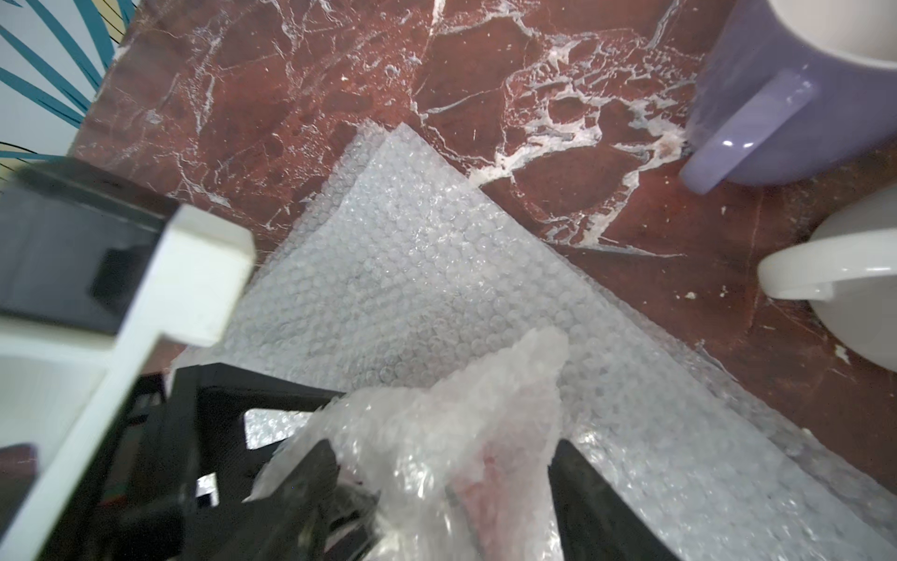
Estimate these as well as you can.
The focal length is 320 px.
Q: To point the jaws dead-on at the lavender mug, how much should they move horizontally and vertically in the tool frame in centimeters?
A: 13.2 cm to the right; 9.1 cm up
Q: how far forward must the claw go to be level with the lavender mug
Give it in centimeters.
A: approximately 7.1 cm
